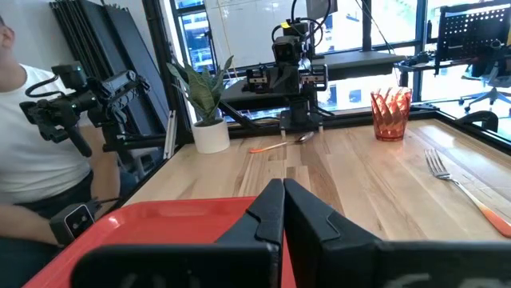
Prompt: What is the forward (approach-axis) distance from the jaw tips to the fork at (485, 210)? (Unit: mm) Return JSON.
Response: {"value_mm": 202}

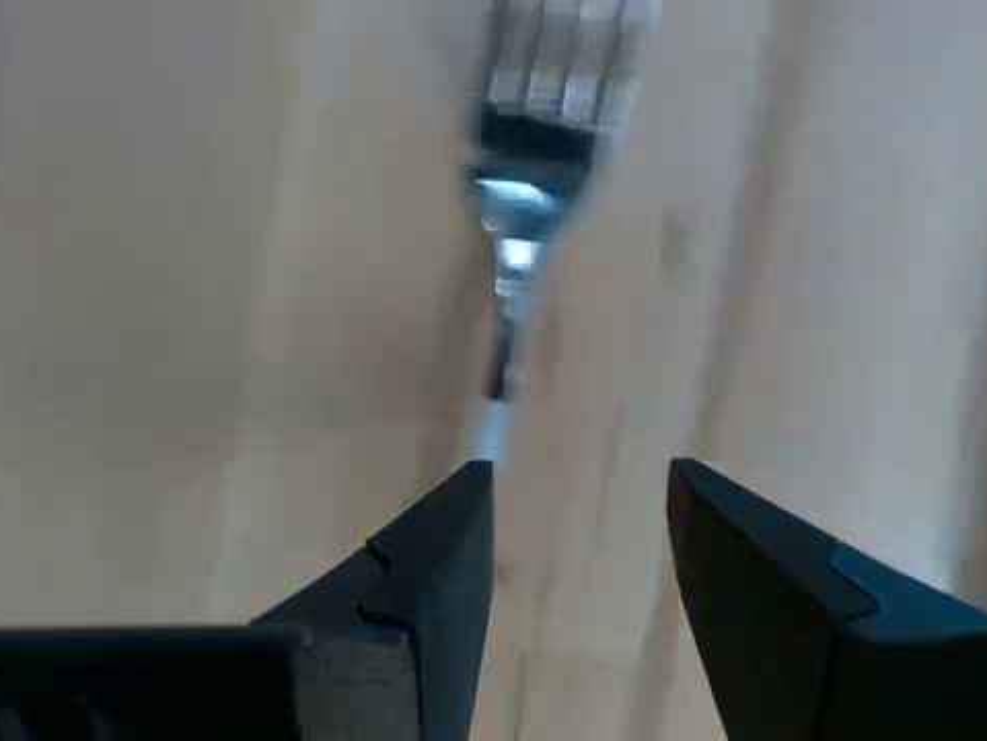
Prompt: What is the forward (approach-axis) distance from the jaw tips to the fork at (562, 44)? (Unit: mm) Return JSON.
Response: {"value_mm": 40}

